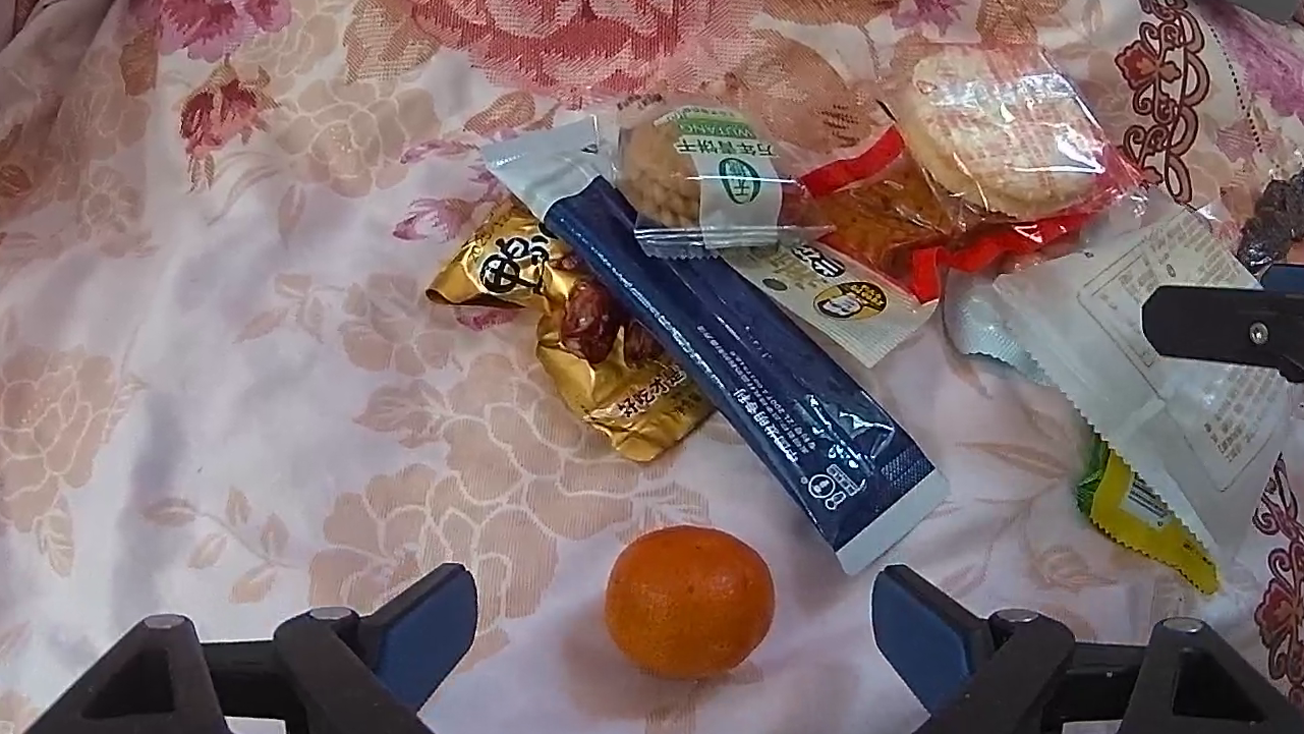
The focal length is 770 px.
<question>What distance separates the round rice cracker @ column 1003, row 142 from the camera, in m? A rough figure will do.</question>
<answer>approximately 0.22 m</answer>
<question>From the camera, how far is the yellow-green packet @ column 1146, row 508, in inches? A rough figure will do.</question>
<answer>approximately 7 in</answer>
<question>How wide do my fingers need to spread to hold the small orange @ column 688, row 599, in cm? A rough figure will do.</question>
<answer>approximately 4 cm</answer>
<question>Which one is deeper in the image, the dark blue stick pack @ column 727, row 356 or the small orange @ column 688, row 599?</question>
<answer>the dark blue stick pack</answer>
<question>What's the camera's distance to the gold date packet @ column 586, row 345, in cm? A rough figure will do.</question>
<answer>approximately 22 cm</answer>
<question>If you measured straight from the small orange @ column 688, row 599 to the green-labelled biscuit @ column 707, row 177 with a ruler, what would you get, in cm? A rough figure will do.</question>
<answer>approximately 12 cm</answer>
